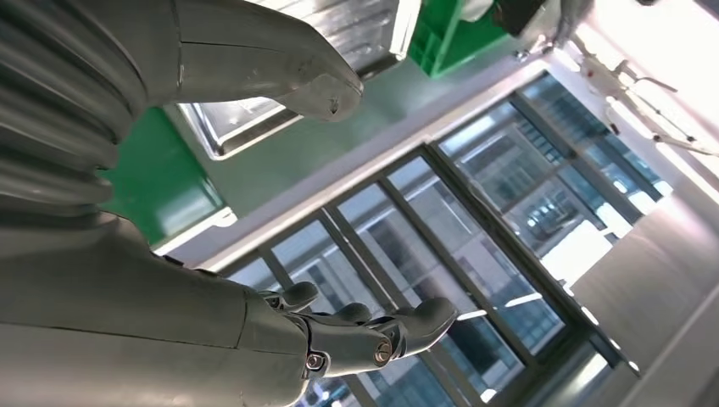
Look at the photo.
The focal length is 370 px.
What is the depth value of the spot at (264, 284)?
[1] 2.2 meters [2] 1.1 meters [3] 4.6 meters [4] 0.5 meters
[1]
